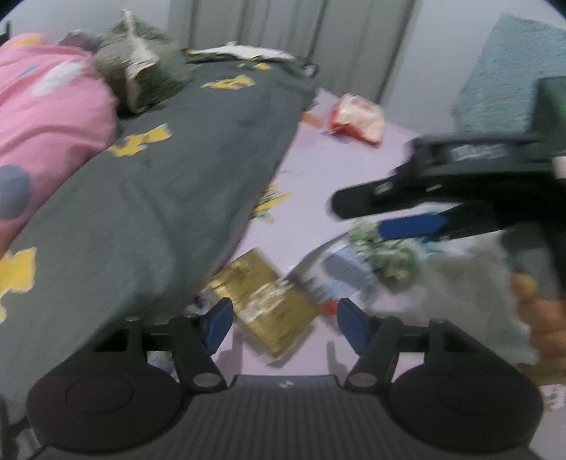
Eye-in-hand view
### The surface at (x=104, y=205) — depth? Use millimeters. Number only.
172

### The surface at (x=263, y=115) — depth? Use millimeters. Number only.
353

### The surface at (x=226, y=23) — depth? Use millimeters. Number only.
1886

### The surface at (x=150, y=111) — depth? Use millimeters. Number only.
328

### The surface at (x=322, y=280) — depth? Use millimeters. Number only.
203

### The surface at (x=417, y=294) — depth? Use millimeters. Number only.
231

